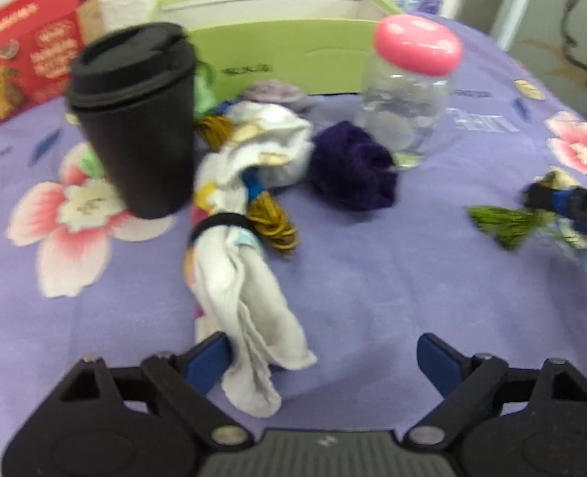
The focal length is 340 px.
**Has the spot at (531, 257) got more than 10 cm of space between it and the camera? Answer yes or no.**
Yes.

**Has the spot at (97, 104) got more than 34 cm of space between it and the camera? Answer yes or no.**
No.

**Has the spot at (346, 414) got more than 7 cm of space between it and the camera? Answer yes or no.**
Yes.

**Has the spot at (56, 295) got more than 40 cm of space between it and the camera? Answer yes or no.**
No.

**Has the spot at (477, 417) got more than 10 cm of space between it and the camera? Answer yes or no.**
No.

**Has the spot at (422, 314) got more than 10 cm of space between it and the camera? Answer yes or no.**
Yes.

